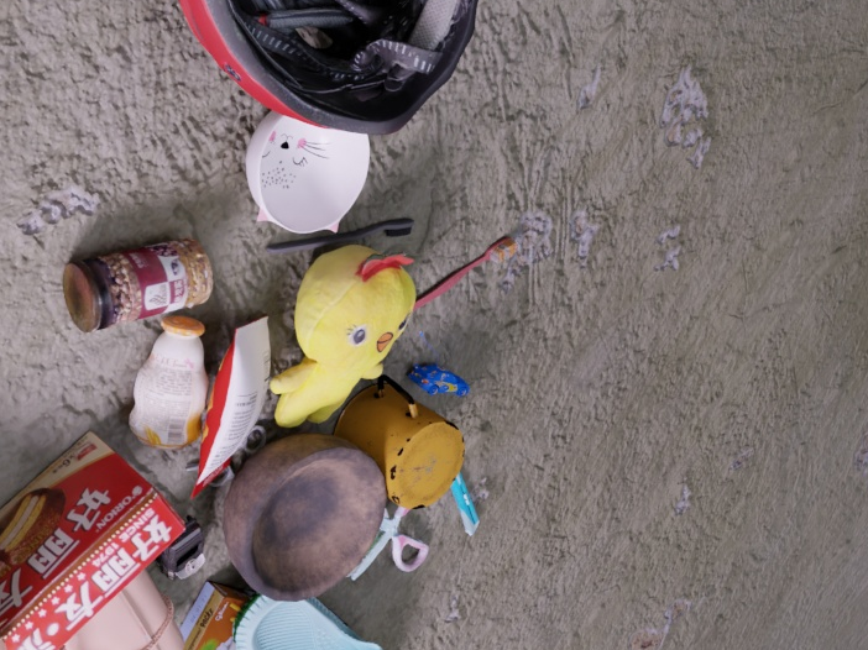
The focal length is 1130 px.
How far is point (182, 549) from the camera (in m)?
1.004
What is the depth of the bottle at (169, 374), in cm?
94.8
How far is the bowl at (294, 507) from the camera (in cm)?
106.5
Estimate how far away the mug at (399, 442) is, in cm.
112.3
